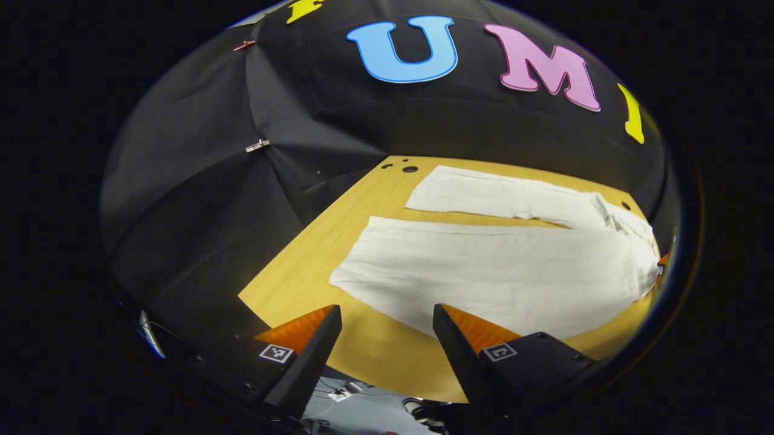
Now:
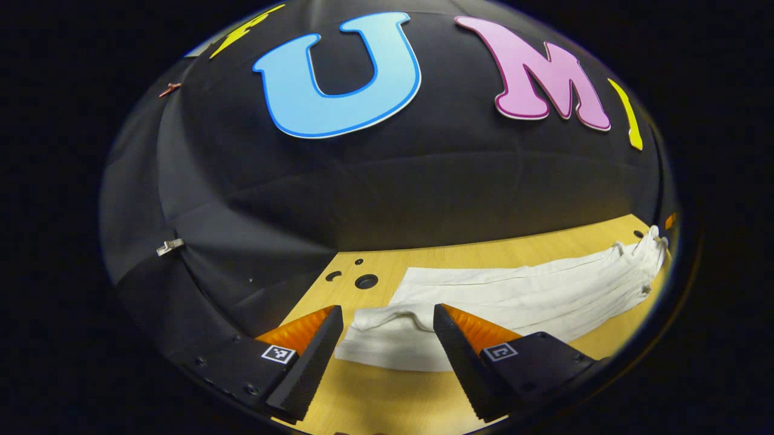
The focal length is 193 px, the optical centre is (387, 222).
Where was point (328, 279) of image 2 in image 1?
[382, 167]
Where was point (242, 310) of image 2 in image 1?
[304, 198]
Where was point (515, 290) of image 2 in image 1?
[500, 185]
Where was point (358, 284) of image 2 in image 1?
[404, 170]
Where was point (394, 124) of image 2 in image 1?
[440, 81]
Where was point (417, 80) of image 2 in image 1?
[455, 60]
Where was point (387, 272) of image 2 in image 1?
[424, 166]
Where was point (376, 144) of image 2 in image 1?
[429, 89]
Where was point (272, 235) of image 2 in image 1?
[345, 140]
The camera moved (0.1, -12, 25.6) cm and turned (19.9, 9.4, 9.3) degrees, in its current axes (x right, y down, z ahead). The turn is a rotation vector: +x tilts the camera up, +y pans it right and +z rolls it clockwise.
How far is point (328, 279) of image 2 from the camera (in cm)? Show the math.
Match in image 1: (382, 167)
Lens distortion: too large to triangulate
Depth by eye ≈ 42.5 cm
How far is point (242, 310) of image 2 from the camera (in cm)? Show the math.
Match in image 1: (304, 198)
Lens distortion: too large to triangulate
Depth by eye ≈ 43.3 cm
